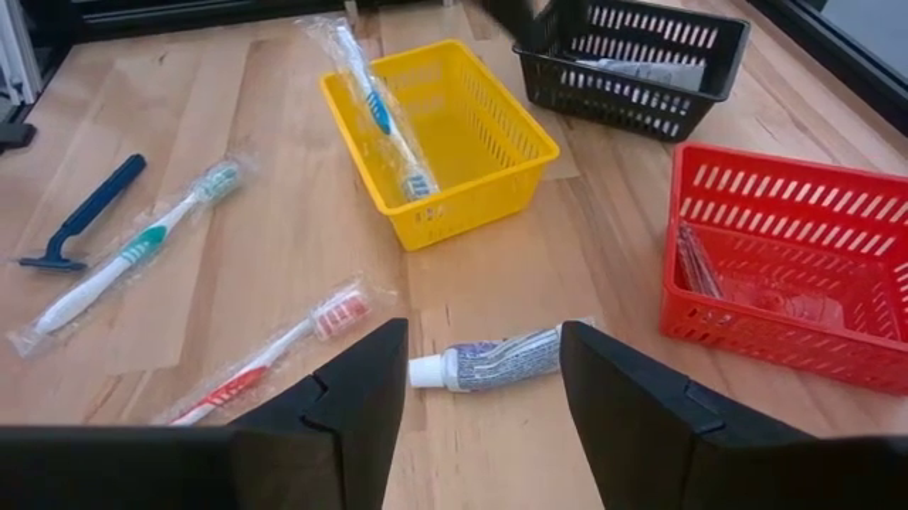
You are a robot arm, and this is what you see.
By how much should the gripper move forward to bring its tips level with the toothpaste @ (484, 366)?
=> approx. 108 millimetres
Looking at the wrist camera feed, what's the up/down separation between the toothpaste @ (484, 366) and the gripper's pointing line?
=> down by 80 millimetres
